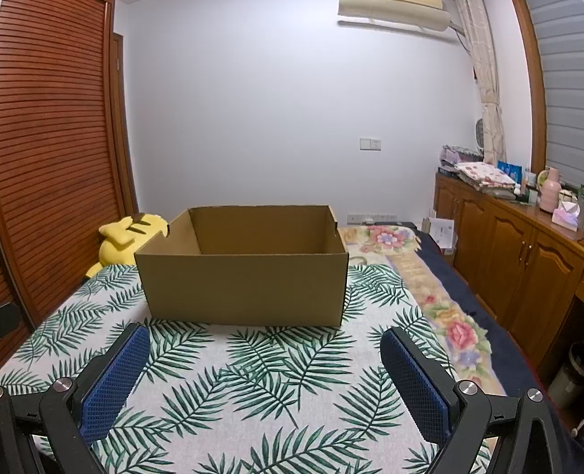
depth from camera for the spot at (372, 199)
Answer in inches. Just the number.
85.7
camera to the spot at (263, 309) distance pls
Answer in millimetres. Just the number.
391
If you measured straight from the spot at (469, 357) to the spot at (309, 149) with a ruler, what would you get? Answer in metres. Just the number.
1.771
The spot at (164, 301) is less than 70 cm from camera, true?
Yes.
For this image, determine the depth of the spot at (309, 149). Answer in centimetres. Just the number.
203.1
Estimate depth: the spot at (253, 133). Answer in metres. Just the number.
1.982
